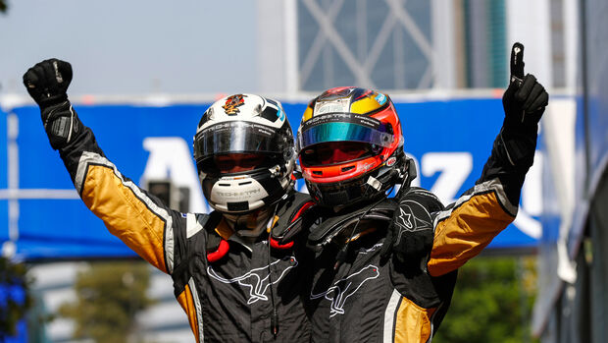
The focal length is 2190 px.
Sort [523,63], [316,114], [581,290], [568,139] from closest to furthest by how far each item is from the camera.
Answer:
[523,63] < [316,114] < [581,290] < [568,139]

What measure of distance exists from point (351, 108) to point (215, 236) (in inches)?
38.9

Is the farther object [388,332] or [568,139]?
[568,139]

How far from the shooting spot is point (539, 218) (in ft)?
84.0

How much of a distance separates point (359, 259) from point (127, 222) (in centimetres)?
113

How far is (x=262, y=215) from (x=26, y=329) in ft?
52.8

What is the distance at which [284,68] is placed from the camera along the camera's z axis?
5094cm

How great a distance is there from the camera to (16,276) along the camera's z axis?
21312 mm

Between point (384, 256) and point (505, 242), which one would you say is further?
point (505, 242)

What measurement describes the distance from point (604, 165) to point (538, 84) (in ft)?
22.6

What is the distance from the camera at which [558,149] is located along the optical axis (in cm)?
2362

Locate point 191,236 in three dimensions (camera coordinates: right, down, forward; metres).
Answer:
(-0.52, 0.30, 10.12)

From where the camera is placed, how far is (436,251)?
8859 mm

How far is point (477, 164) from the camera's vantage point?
83.4 ft

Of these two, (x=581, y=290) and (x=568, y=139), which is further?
(x=568, y=139)

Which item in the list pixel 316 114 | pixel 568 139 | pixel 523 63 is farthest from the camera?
pixel 568 139

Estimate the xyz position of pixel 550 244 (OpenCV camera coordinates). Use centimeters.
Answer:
(266, 78, 2362)

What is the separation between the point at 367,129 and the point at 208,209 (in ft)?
51.7

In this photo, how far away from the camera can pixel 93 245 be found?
84.2 feet

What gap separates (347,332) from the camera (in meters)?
9.08

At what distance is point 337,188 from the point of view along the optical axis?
9516mm

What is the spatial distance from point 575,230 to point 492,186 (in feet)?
35.9

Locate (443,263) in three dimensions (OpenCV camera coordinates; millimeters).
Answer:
(565, 373, 8867)
